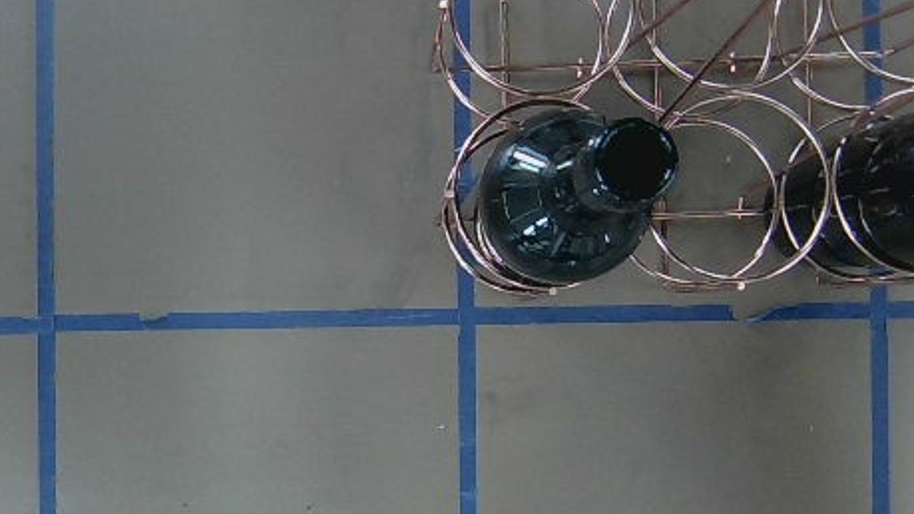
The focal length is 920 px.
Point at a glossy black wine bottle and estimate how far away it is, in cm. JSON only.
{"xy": [574, 180], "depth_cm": 30.4}
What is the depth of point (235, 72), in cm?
53.5
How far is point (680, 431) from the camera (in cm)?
53.2
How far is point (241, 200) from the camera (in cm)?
53.5
